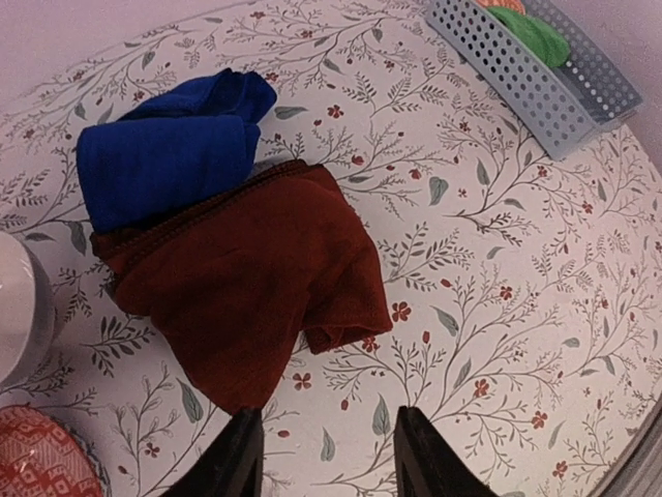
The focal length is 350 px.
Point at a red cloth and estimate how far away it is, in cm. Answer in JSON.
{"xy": [272, 259], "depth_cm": 21.2}
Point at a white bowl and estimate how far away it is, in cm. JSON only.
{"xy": [26, 295], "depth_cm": 21.7}
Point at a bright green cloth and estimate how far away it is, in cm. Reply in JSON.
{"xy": [543, 40], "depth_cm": 35.4}
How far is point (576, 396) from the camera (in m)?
0.260
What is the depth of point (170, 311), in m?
0.195
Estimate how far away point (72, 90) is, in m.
0.310
